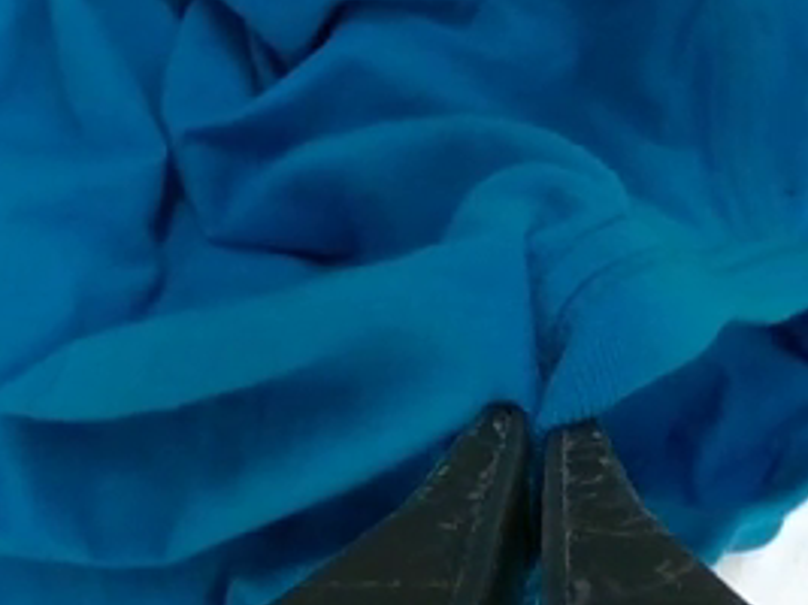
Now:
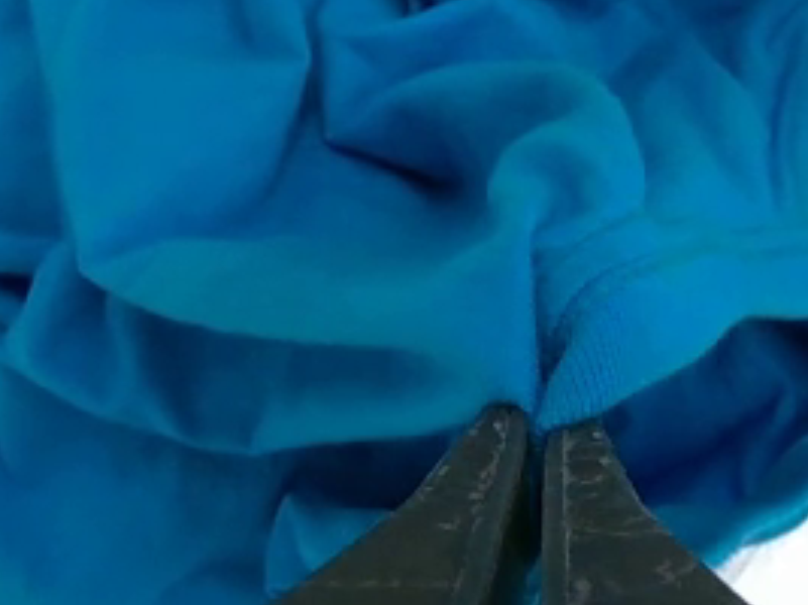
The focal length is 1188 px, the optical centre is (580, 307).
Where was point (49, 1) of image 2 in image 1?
out of view
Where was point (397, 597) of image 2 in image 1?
on the gripper
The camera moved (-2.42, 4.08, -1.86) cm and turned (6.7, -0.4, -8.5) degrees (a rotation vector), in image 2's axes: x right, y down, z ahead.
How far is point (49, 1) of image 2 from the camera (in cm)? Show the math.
In image 1: out of view, so can't triangulate
Depth by eye ≈ 27.9 cm
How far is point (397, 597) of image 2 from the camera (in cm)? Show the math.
In image 1: it moves with the camera, so can't triangulate
Depth by eye ≈ 8.7 cm
